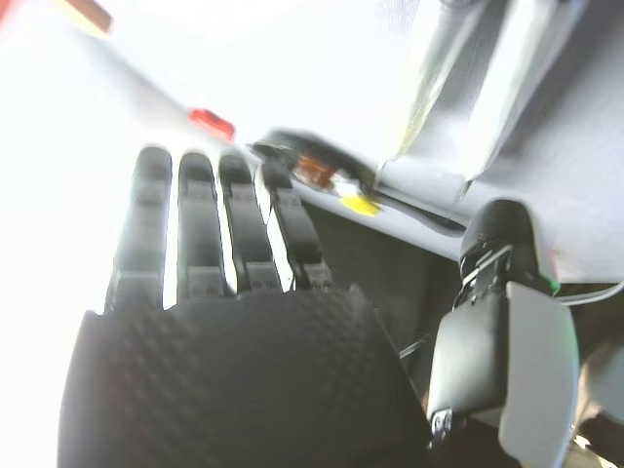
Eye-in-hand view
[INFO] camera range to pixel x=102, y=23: 21.1 cm
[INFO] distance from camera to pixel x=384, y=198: 38.1 cm
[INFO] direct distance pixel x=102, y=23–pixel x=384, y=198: 31.0 cm
